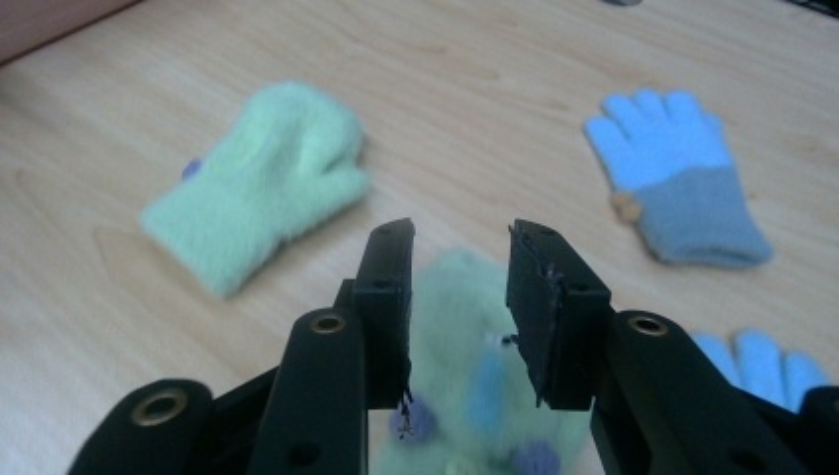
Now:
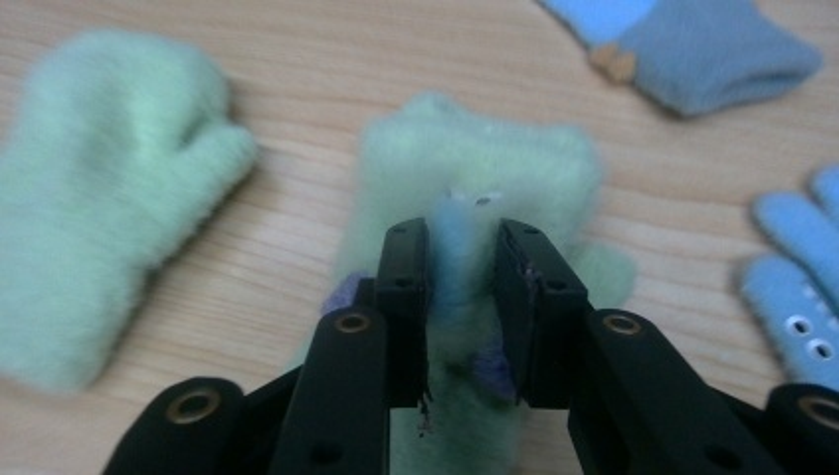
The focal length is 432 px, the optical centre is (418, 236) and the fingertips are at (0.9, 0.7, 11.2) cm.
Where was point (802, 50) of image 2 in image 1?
[759, 242]
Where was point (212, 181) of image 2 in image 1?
[336, 199]
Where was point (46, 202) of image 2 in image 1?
[242, 181]
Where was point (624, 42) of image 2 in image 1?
[638, 195]
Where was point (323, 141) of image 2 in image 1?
[409, 194]
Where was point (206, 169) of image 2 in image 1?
[335, 190]
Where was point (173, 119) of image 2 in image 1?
[325, 153]
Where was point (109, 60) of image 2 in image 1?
[301, 106]
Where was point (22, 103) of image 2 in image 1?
[242, 115]
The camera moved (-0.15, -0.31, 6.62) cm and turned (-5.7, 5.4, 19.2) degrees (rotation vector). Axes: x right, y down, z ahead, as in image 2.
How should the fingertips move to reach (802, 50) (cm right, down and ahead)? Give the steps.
Match in image 1: (759, 242)
Lens distortion: small
With the camera's turn undone = (759, 242) rotated by (5.7, -5.4, -19.2) degrees = (680, 100)
Shift in x = 680 - 802 = -122 px
Pixels from centre = 680 - 418 = 262 px
Depth = (focal length * move right - pixels from centre * move ahead) / shift = (432 * (-0.15) - 262 * 6.62) / (-122) = (-64.8 - 1734.44) / (-122) = -1799.24 / (-122) = 14.7 cm
Right of the camera ≈ 13.2 cm
Down from the camera ≈ -6.4 cm
From the fingertips = (right, down, depth) - fingertips = (13.2, -6.4, 14.7) - (0.9, 0.7, 11.2) = (12.3, -7.1, 3.5) cm
If I closed now, would that point be between the fingertips? no
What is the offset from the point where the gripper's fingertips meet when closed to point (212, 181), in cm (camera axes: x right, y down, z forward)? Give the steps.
Match in image 1: (336, 199)
Lens distortion: small
With the camera's turn undone = (336, 199) rotated by (5.7, -5.4, -19.2) degrees = (277, 192)
Shift in x = 277 - 212 = 65 px
Pixels from centre = 277 - 418 = -141 px
Depth = (focal length * move right - pixels from centre * move ahead) / shift = (432 * (-0.15) - (-141) * 6.62) / 65 = (-64.8 - (-933.42)) / 65 = 868.62 / 65 = 13.4 cm
Right of the camera = (x - centre x) * depth / focal length = (212 - 418) * 13.4 / 432 = -6.4 cm
Down from the camera = (y - centre y) * depth / focal length = (181 - 236) * 13.4 / 432 = -1.7 cm
From the fingertips = (right, down, depth) - fingertips = (-6.4, -1.7, 13.4) - (0.9, 0.7, 11.2) = (-7.3, -2.4, 2.2) cm
If I closed now, would that point be between the fingertips? no
